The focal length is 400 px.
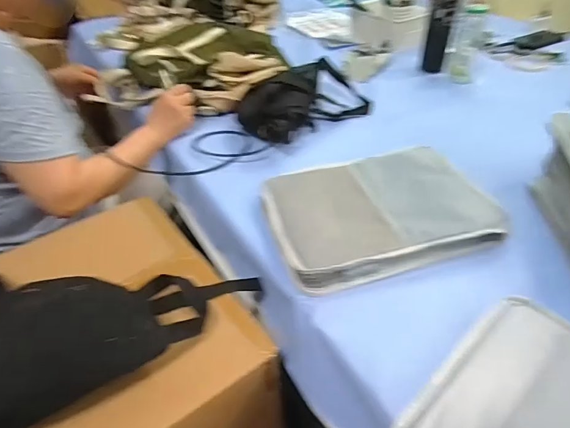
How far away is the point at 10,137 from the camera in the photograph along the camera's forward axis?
0.599 metres

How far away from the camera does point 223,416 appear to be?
1.554 feet

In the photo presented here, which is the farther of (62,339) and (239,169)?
(239,169)

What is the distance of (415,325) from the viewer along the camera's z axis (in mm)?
457

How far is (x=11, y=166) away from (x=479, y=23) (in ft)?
3.249

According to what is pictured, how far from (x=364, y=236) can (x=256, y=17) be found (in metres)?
1.064

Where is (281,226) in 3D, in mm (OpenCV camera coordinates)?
(-5, 18, 553)

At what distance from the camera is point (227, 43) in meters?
1.147

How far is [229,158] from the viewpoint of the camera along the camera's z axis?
2.441ft

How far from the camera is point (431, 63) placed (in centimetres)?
102.0

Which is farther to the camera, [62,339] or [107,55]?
[107,55]

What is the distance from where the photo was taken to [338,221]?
0.554 m

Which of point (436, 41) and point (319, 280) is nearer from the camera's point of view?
point (319, 280)

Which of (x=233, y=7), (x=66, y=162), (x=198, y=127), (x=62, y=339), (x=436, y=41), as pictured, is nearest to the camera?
(x=62, y=339)

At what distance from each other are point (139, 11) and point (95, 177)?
34.91 inches

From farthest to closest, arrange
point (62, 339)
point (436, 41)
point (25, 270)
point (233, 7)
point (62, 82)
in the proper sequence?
point (233, 7) → point (436, 41) → point (62, 82) → point (25, 270) → point (62, 339)

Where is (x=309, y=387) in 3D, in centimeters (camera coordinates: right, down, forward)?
(3.1, 21.5, 49.2)

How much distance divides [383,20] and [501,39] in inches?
13.93

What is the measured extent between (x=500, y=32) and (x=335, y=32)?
491 mm

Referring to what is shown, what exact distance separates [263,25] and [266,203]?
3.198 feet

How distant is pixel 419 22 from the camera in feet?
3.379

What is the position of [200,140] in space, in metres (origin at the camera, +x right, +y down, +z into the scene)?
(-0.164, -0.142, 0.778)

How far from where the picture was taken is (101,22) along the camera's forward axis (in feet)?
4.581
